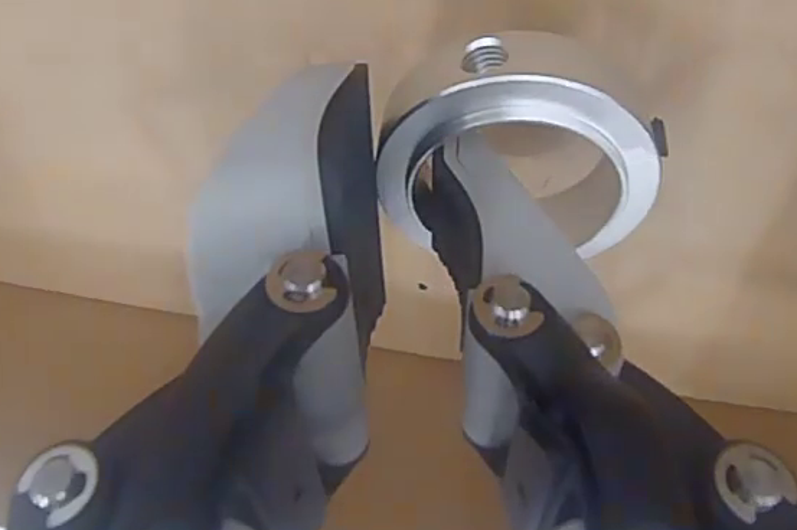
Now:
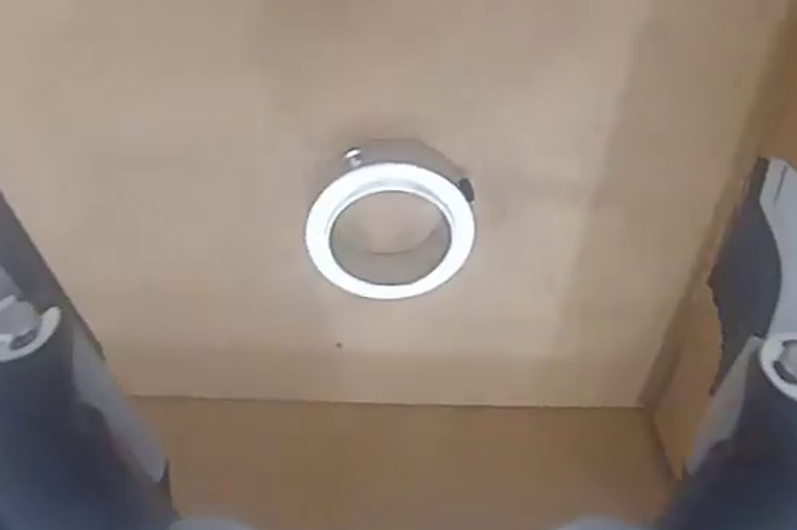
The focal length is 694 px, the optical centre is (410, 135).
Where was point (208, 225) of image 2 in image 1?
hidden
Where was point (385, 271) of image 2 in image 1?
hidden
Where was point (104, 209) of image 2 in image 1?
[128, 77]
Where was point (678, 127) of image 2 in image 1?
out of view
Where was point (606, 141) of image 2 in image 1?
out of view
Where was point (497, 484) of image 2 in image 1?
hidden
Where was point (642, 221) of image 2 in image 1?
out of view
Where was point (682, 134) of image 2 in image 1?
out of view
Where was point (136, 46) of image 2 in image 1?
out of view
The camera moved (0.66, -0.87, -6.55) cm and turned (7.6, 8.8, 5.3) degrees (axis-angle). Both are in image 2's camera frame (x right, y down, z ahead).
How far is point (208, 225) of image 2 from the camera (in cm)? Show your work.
Same point in image 1: hidden, so can't triangulate
Depth by eye ≈ 21.3 cm
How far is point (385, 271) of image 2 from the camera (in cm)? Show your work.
Same point in image 1: hidden, so can't triangulate
Depth by eye ≈ 21.6 cm
